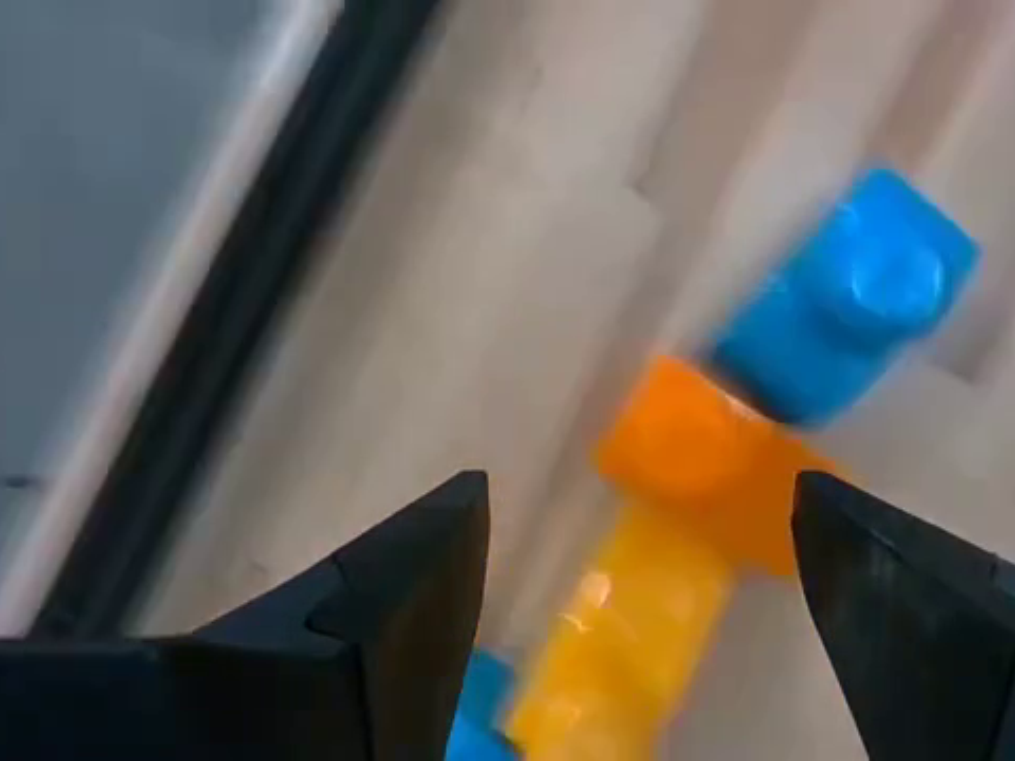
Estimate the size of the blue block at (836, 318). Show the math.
Real span ≈ 5.8 cm
Endpoints: (757, 404), (937, 210)
Span in the image = √((937 − 757)² + (404 − 210)²) = 265 px
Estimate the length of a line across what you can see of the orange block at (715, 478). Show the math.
Real span ≈ 3.0 cm
Endpoints: (685, 525), (757, 415)
Span in the image = √((757 − 685)² + (525 − 415)²) = 131 px
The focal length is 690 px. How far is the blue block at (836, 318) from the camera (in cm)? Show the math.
Depth = focal length × real span ÷ span in the image = 690 × 5.8 ÷ 265 = 15.1 cm
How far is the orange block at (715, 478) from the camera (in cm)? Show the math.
Depth = focal length × real span ÷ span in the image = 690 × 3.0 ÷ 131 = 15.8 cm
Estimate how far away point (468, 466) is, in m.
0.197
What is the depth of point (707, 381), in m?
0.157
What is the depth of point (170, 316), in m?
0.192
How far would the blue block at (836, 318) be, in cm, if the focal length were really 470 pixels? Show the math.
Depth = focal length × real span ÷ span in the image = 470 × 5.8 ÷ 265 = 10.3 cm
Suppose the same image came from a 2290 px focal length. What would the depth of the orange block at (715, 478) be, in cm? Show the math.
Depth = focal length × real span ÷ span in the image = 2290 × 3.0 ÷ 131 = 52.4 cm
